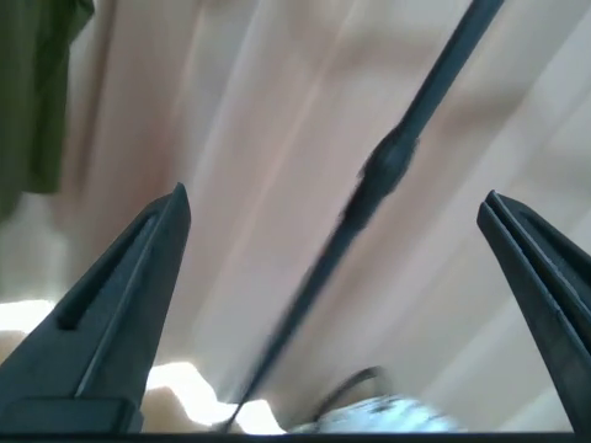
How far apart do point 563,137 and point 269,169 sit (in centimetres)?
41.6

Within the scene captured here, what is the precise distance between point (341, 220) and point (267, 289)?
0.634 feet

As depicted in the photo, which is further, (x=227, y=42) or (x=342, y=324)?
(x=342, y=324)

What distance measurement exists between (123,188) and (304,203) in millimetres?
289

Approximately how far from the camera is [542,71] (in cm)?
49.3

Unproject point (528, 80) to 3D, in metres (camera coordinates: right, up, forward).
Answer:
(0.303, 0.183, 0.501)

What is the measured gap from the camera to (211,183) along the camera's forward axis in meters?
0.615

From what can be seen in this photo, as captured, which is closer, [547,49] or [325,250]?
[547,49]

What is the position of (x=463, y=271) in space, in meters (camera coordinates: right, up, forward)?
(0.289, -0.085, 0.670)

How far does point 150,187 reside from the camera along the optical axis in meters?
0.632

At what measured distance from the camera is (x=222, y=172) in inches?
23.73

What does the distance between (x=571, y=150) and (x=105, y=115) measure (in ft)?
2.177

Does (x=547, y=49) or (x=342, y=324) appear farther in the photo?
(x=342, y=324)

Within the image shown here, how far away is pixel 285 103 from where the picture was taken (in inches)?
21.16

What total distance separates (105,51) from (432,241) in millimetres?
552

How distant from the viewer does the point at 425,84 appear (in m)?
0.507

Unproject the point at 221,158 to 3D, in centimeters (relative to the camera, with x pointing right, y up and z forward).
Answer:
(-10.9, 9.4, 59.1)

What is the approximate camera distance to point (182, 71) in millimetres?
529

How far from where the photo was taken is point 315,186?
1.971 ft

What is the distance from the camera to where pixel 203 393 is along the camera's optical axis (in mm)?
880

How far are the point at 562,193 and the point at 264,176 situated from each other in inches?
17.60
